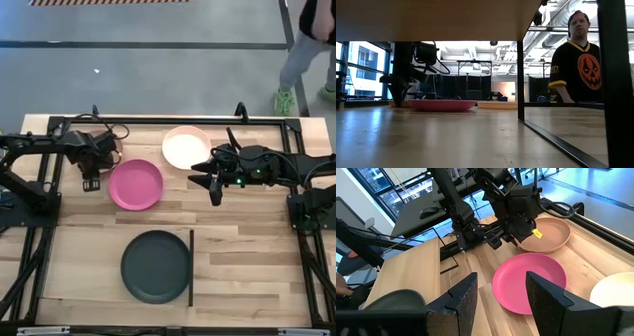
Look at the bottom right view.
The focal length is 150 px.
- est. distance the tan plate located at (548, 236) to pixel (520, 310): 30 cm.
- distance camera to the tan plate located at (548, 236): 54 cm.
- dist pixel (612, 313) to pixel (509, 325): 36 cm.
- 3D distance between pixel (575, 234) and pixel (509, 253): 23 cm.
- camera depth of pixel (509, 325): 36 cm.
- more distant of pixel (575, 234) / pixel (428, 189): Pixel (428, 189).
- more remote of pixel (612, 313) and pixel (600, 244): Pixel (600, 244).
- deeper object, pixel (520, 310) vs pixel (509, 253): Pixel (509, 253).
